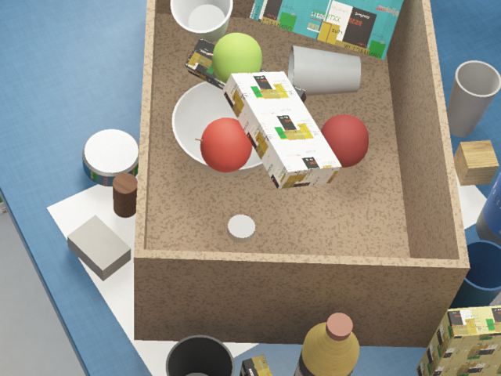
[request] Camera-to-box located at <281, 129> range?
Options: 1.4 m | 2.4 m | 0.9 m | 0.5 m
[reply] 1.4 m
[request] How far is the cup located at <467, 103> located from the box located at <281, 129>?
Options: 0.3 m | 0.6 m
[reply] 0.3 m
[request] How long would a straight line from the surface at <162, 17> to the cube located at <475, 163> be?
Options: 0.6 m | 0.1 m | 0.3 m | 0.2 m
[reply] 0.6 m
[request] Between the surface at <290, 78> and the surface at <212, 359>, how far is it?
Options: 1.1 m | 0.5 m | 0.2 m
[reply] 0.5 m
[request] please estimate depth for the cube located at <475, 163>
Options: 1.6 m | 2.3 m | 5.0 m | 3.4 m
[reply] 1.6 m
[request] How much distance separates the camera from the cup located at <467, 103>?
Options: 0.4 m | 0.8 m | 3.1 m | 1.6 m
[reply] 1.6 m
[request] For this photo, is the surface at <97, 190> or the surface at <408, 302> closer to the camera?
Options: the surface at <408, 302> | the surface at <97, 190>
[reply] the surface at <408, 302>
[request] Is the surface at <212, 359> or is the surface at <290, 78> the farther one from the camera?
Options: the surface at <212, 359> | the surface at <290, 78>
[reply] the surface at <290, 78>
